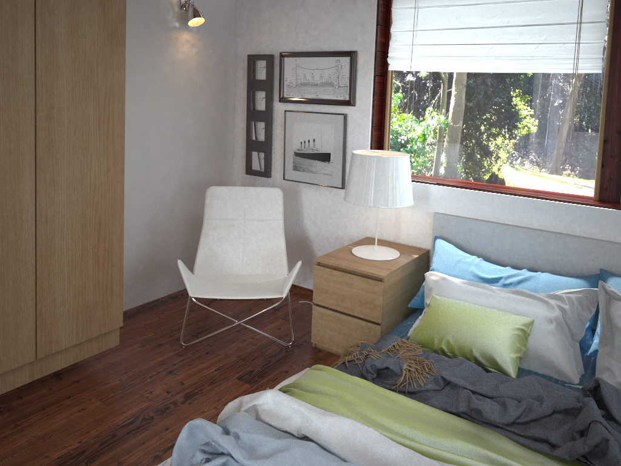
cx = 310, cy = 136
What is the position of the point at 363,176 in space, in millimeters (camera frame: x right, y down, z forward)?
(291, 216, 2903)

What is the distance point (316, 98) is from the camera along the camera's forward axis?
3617 mm

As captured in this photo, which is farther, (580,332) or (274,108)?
(274,108)

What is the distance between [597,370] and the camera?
2.17m

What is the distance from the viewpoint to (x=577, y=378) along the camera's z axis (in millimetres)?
2152

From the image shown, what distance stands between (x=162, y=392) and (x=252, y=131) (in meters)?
1.94

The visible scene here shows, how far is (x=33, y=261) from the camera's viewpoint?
2.25 metres

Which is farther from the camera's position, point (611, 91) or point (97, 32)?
point (611, 91)

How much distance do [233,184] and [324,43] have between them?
1338mm

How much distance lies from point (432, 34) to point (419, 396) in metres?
2.11

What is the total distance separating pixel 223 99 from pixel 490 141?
1.93 metres

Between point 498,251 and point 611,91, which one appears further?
point 498,251

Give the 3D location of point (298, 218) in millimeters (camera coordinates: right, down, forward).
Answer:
(-89, 585, 3786)

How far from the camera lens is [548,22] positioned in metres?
2.89

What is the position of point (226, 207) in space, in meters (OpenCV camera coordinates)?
(-0.55, 0.46, 3.44)

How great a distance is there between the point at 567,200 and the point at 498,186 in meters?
0.41

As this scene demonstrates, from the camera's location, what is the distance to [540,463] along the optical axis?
5.10 feet

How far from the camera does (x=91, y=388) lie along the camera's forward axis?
250cm

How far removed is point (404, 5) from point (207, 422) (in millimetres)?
2610

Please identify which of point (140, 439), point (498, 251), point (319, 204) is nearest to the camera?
point (140, 439)

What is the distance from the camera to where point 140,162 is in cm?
339

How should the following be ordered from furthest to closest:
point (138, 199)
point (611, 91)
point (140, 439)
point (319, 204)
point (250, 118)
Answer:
point (250, 118), point (319, 204), point (138, 199), point (611, 91), point (140, 439)

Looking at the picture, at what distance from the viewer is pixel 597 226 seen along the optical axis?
106 inches
